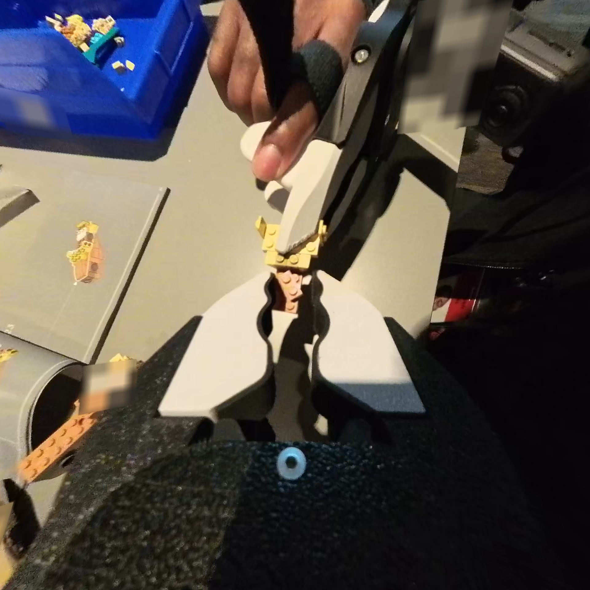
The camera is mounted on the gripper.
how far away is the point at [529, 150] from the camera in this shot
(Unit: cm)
It's roughly 21.1 centimetres from the lens.
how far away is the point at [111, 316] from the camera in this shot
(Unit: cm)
It's roughly 23.0 centimetres from the lens.
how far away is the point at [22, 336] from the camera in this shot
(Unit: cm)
It's roughly 23.1 centimetres from the lens.
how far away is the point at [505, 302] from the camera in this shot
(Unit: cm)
It's roughly 18.7 centimetres from the lens.
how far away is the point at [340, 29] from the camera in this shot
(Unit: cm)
It's roughly 12.0 centimetres from the lens.
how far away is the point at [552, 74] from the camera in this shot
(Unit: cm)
It's roughly 11.7 centimetres from the lens.
